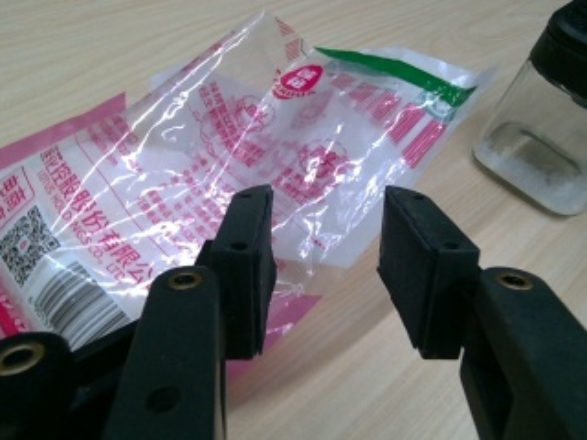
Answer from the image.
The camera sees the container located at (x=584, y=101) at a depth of 18.0 cm.
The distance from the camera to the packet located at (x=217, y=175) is 17.1 cm.
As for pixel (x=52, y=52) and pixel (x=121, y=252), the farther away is pixel (x=52, y=52).
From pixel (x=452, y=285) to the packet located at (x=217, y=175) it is 11.6 cm.
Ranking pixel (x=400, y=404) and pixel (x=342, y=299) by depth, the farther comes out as pixel (x=342, y=299).
